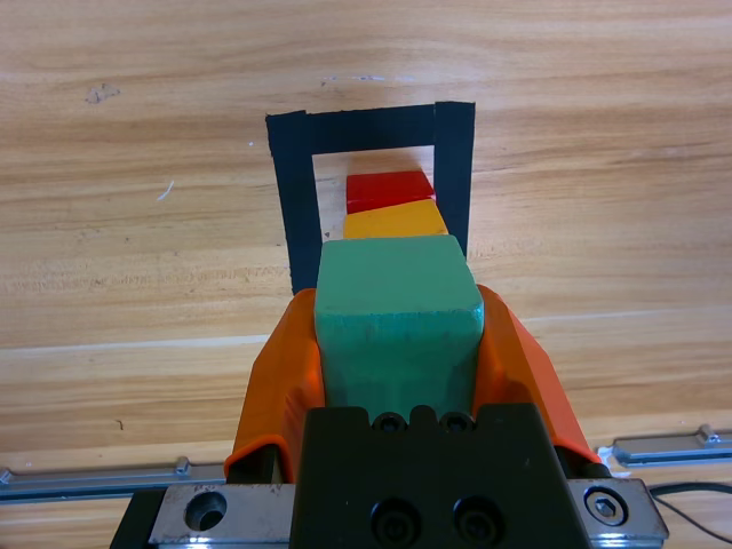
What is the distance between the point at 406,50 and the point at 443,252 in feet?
0.412

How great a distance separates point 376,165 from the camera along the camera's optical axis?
0.232 meters

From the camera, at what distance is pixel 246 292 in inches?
10.51

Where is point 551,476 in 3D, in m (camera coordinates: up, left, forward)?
(-0.030, -0.029, 0.068)

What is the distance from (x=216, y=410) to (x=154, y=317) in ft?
0.268

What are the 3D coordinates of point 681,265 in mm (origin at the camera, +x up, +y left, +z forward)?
(7, -188, 265)

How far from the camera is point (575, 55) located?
20.9 centimetres

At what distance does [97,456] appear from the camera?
33.2 centimetres

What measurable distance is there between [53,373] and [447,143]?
28.8 cm

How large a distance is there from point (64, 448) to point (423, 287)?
1.116ft

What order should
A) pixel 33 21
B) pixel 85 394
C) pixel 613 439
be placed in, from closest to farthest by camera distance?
pixel 33 21, pixel 85 394, pixel 613 439

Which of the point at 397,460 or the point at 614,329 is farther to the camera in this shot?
the point at 614,329

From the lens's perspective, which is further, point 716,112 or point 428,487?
point 716,112

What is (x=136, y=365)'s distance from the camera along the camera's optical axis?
292 millimetres

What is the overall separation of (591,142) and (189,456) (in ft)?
1.106

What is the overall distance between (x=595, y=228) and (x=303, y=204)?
16.3cm

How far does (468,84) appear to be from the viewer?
21.4 centimetres

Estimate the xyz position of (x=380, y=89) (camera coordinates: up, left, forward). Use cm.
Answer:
(9.0, -0.7, 21.5)

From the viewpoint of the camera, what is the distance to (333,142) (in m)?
0.227

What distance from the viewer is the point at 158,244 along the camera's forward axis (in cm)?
25.1

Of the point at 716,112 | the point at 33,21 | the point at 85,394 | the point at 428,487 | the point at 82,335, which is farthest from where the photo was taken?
the point at 85,394

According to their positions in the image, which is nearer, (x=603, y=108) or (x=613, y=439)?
(x=603, y=108)

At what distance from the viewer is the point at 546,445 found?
0.241 feet
